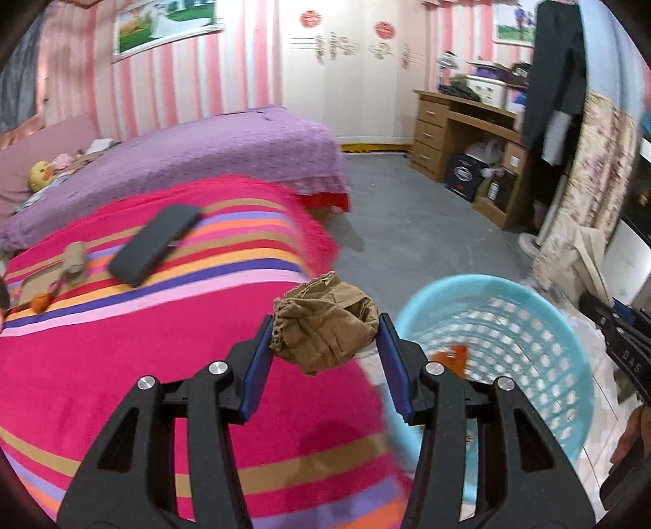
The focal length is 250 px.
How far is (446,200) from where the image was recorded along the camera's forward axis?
5.195 feet

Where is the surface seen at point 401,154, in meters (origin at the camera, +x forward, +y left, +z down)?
(2.421, -0.807, -1.101)

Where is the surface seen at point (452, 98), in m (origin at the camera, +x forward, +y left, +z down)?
(1.362, -0.910, -1.146)

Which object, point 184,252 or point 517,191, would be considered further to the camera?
point 517,191

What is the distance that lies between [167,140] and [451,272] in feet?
5.338

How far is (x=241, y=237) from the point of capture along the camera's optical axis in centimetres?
29.1

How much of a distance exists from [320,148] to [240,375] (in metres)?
0.985

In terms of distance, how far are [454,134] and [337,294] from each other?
6.659 feet

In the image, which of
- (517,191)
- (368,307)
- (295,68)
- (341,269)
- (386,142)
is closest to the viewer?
(368,307)

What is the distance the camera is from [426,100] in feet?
5.358

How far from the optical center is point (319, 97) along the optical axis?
6.460 ft

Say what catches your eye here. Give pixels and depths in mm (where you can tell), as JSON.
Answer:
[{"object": "dark case", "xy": [156, 243], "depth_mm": 261}, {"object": "striped pink blanket", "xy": [121, 386]}, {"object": "purple bed", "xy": [203, 154], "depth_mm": 821}, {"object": "cardboard tube", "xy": [75, 265]}, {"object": "crumpled brown paper wad", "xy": [323, 323], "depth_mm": 97}, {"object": "wooden desk", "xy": [459, 134], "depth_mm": 1592}]

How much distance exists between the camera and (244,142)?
0.865 meters

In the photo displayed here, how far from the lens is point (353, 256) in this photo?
3.564ft

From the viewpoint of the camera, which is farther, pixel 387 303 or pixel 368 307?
pixel 387 303

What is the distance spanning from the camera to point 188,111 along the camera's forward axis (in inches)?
82.87

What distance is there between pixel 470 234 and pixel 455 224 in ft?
0.386

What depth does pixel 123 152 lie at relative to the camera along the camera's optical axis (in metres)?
1.158
